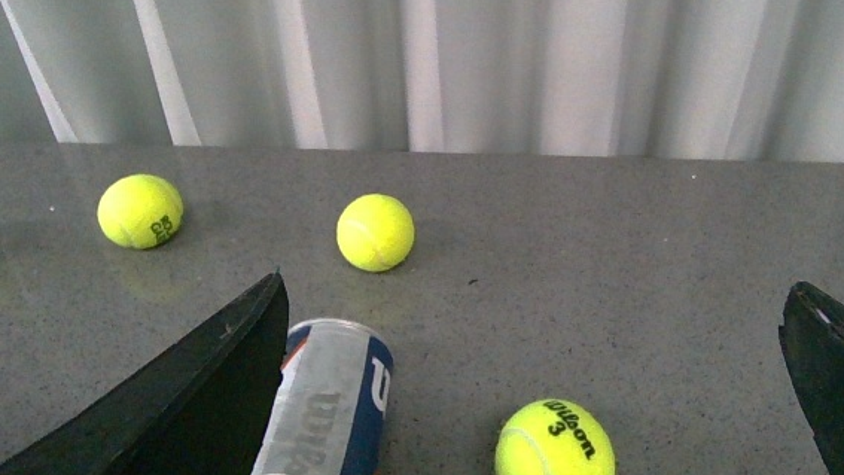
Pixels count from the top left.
Operator: Would the can located at (316,466) remain out ahead of the end effector after it moves 2.2 in forward?
Robot: Yes.
Operator: What planar nudge makes the fingers point straight at the can located at (316,466) (inches)?
Robot: Approximately 3.5 in left and 8.4 in down.
